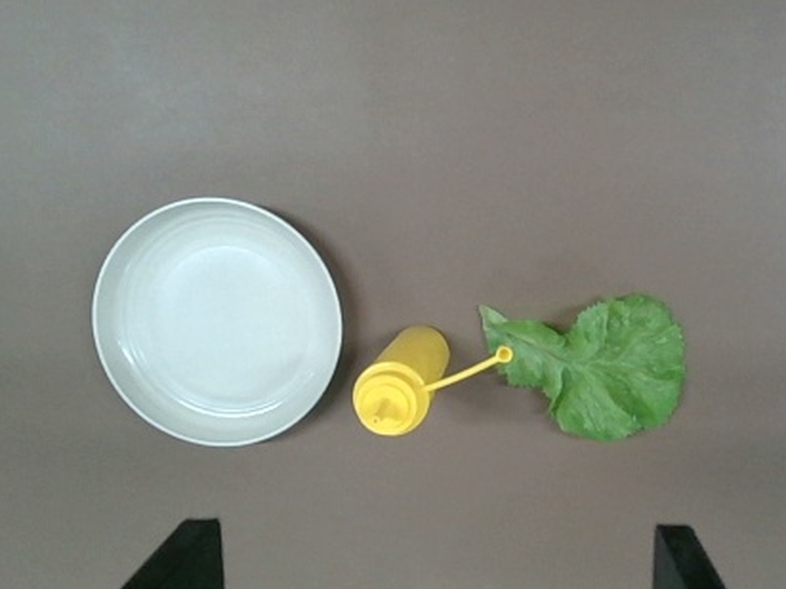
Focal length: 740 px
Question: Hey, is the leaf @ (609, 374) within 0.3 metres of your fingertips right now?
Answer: No

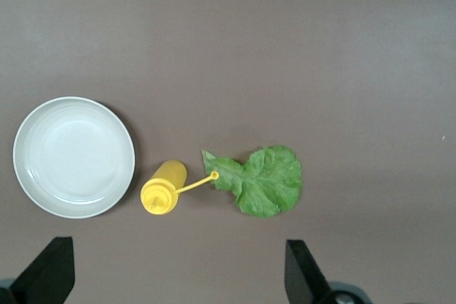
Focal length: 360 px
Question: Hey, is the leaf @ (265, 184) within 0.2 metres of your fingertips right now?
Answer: No

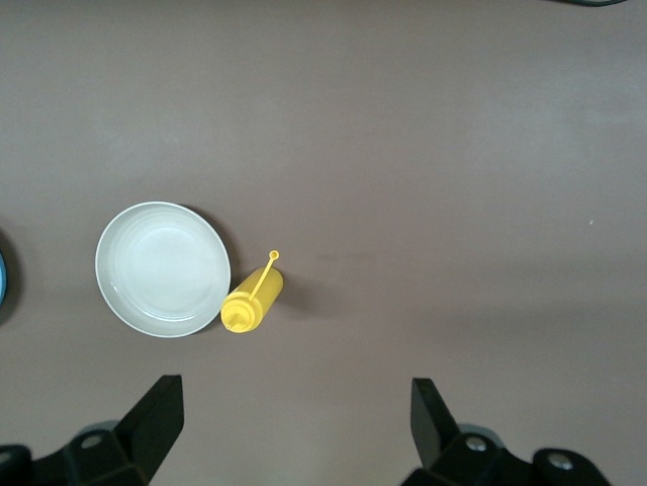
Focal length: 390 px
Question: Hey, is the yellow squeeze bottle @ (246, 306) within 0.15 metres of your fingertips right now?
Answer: No

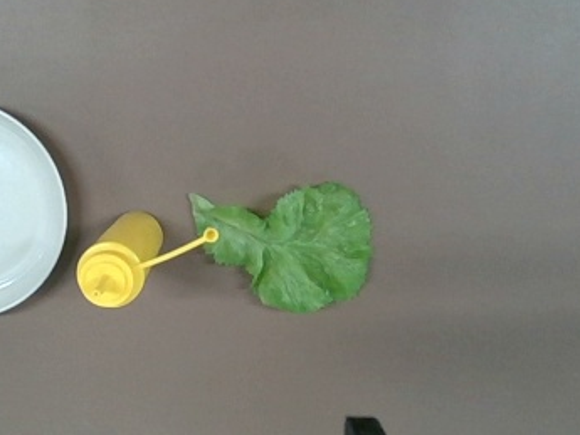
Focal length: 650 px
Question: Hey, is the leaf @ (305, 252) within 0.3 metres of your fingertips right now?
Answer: No

